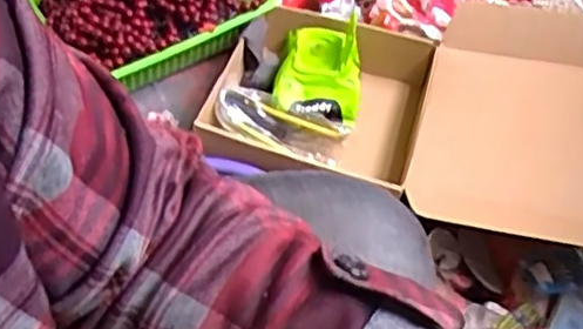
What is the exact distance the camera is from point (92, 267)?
1.015 feet

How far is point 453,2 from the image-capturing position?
3.928 feet

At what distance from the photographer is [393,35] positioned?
3.704 ft

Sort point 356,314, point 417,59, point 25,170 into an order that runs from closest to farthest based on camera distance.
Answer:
1. point 25,170
2. point 356,314
3. point 417,59

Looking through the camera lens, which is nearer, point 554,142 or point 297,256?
point 297,256

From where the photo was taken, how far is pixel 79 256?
0.30 meters

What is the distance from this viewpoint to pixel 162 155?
0.33m

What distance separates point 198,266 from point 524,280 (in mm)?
702

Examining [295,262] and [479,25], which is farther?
[479,25]

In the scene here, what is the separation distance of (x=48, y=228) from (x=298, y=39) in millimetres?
845

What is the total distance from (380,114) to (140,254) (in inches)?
36.19

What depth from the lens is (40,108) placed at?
26.0 centimetres

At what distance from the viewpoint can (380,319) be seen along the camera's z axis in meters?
0.31

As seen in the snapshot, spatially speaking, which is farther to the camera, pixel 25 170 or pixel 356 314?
pixel 356 314

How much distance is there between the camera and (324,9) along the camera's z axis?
1.26 meters

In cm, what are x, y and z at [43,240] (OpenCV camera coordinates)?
(-9.3, 2.8, 28.1)

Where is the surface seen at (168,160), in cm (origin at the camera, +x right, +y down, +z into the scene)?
(-5.6, -0.2, 33.7)

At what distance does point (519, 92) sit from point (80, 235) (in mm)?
826

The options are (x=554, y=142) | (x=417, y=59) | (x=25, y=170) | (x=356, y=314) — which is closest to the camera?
(x=25, y=170)

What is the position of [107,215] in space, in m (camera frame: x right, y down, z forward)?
(-0.075, 0.021, 0.304)

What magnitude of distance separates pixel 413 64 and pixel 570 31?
0.764 ft

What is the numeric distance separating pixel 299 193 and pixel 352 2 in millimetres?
893

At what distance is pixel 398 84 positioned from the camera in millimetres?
1166
